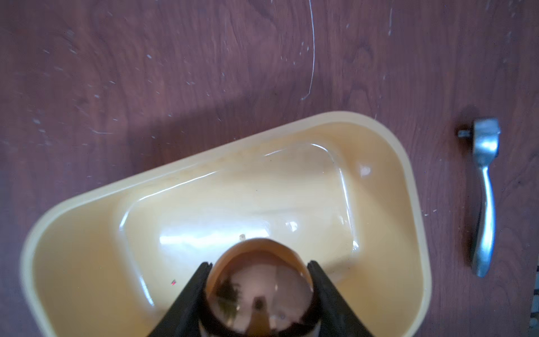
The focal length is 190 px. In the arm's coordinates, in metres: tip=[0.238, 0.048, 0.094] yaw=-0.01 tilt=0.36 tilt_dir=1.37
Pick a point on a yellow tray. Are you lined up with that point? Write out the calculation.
Yellow tray: at (313, 184)
Going straight down, the gripper lands at: (262, 273)
Gap right in the picture ≈ 0.054 m
Gap up in the picture ≈ 0.026 m
Picture right, in the arm's axes = (cos(yaw), sin(yaw)) = (cos(-0.01), sin(-0.01)) = (1.000, -0.010)
Picture up, in the arm's axes = (-sin(yaw), cos(yaw)) = (0.010, 1.000)
Move = gap right × picture right + gap up × picture up = 0.054 × (1.000, -0.010) + 0.026 × (0.010, 1.000) = (0.054, 0.025) m
Goal = tip + move = (0.238, 0.048) + (0.054, 0.025) = (0.292, 0.073) m
Distance to move = √(0.054² + 0.025²) = 0.060 m
Lined up (within 0.02 m)? 0.060 ≥ 0.02, so no
